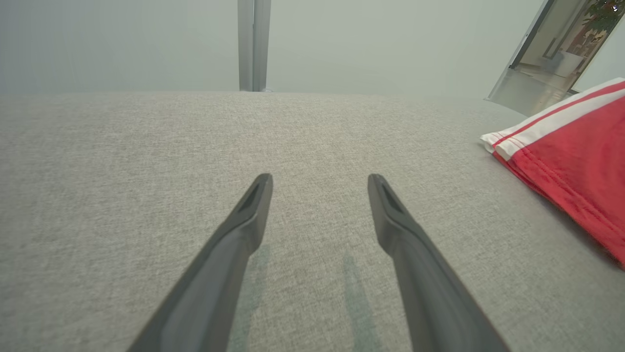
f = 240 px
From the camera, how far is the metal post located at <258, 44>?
around 576 mm
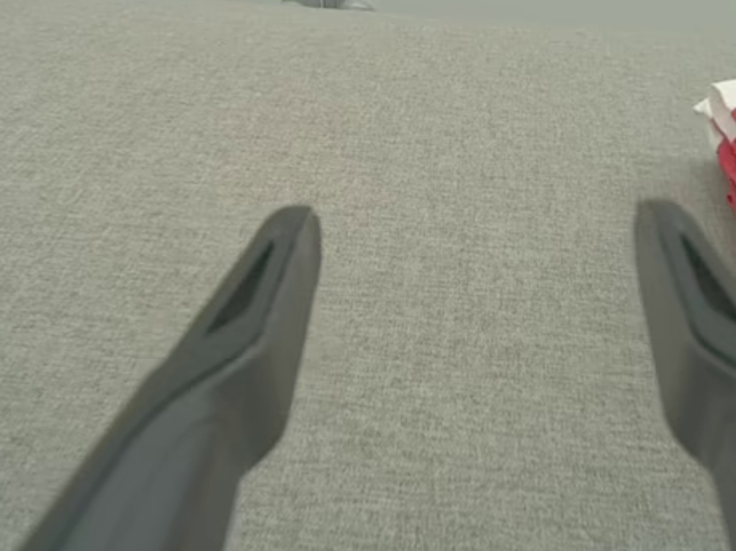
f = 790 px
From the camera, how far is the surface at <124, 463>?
around 75 mm
